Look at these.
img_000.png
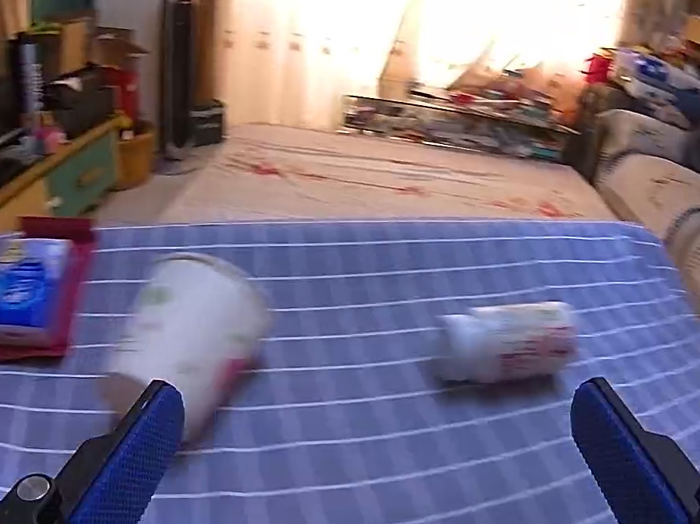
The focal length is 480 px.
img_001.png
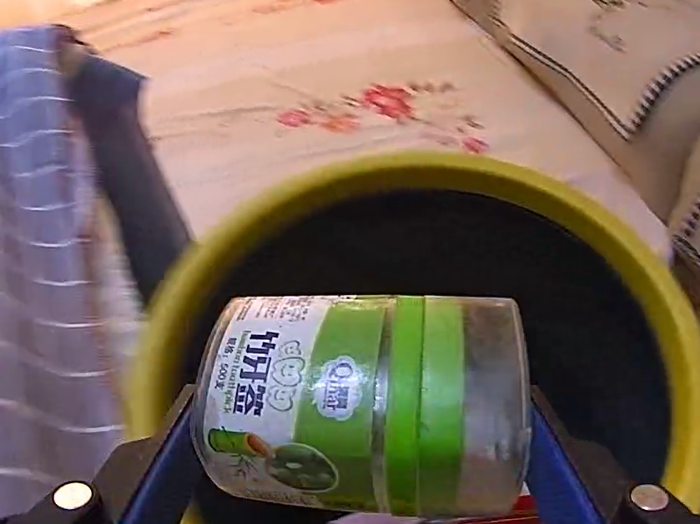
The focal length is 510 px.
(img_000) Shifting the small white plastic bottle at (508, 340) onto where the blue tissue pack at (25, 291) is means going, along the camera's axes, 11.2 inches left, 1.0 inches up and 0.9 inches back.
